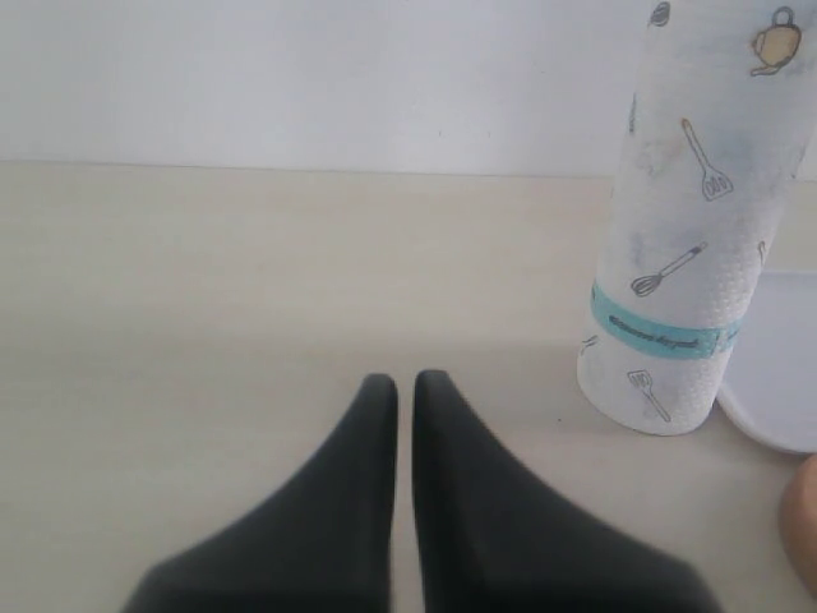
Q1. I wonder which is closer to the gripper fingertips, the paper towel roll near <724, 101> or the white tray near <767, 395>. Use a full sentence.
A1. Considering the paper towel roll and the white tray, the one nearest the gripper tips turns out to be the paper towel roll.

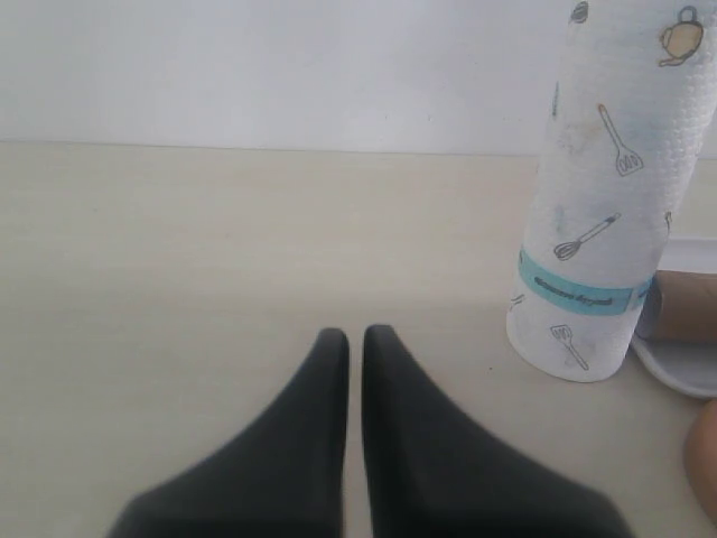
Q2. I wonder which is closer to the gripper fingertips, the brown cardboard tube near <680, 303> or the paper towel roll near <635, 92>. Use a full sentence.
A2. Considering the brown cardboard tube near <680, 303> and the paper towel roll, the one nearest the gripper tips turns out to be the paper towel roll.

